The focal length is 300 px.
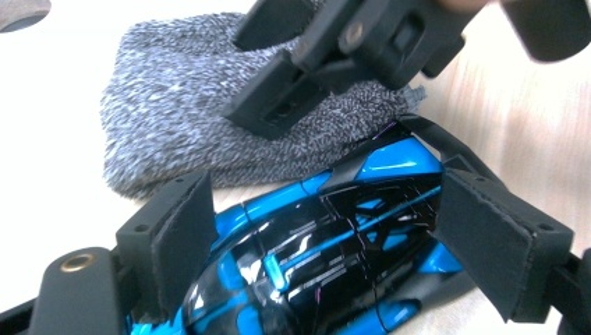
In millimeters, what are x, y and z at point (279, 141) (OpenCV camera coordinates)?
(-7, -11, 130)

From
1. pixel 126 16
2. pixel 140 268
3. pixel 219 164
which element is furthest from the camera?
pixel 126 16

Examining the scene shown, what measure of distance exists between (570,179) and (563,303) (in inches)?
5.25

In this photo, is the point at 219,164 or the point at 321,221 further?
the point at 219,164

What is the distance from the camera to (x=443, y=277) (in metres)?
0.099

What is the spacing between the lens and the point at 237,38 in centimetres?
14.8

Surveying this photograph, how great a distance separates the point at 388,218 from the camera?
0.105m

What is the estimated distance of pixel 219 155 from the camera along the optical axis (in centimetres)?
12.3

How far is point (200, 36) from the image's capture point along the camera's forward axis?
5.98 inches

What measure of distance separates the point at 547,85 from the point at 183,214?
0.748 ft

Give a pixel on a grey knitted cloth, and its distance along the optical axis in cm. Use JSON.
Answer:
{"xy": [180, 105], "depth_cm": 12.5}

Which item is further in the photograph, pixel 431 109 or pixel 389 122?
pixel 431 109

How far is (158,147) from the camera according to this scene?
0.118m

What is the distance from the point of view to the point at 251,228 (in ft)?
0.352

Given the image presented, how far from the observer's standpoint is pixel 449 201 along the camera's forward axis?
0.085 m

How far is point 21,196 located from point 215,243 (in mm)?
105

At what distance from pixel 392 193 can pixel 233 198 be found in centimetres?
7.1

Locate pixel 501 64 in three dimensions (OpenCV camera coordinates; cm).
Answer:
(13.5, -6.8, 19.8)
